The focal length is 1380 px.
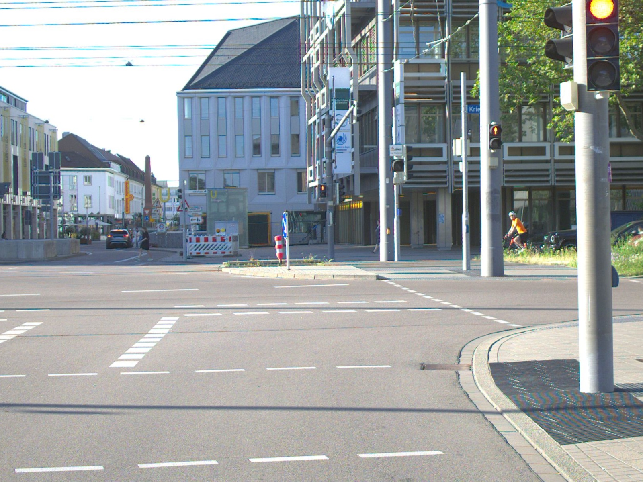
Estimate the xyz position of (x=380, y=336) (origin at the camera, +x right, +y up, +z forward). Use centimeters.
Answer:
(73, -117, 1700)

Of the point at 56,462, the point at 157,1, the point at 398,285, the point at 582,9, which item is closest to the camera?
the point at 56,462

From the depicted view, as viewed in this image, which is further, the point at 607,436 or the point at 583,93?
the point at 583,93

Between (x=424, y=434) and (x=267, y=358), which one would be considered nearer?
(x=424, y=434)

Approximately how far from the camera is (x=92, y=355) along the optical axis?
14.8 meters

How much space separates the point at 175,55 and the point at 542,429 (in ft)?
92.8

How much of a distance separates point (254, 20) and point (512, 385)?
26.2 m

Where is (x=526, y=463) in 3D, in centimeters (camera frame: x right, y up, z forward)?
(127, -137, 851)

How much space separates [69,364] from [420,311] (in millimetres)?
8301

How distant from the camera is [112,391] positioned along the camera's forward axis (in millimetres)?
11801

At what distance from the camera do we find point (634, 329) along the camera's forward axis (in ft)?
57.5

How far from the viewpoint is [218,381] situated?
1259cm

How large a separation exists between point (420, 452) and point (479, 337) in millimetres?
8227

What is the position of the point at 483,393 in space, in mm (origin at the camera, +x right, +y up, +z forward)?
(1382, -1296, 11780)

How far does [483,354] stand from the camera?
14.9 meters

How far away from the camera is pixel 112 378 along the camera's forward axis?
1279 centimetres

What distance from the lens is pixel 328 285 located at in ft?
88.5

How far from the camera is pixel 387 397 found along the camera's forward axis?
11.5 metres

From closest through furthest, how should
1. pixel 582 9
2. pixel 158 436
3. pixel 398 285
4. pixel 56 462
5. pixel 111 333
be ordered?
pixel 56 462 → pixel 158 436 → pixel 111 333 → pixel 398 285 → pixel 582 9

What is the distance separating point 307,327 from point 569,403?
7.75 metres

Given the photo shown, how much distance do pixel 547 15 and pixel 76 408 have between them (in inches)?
1906

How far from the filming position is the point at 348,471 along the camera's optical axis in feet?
26.7

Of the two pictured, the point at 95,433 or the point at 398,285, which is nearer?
the point at 95,433
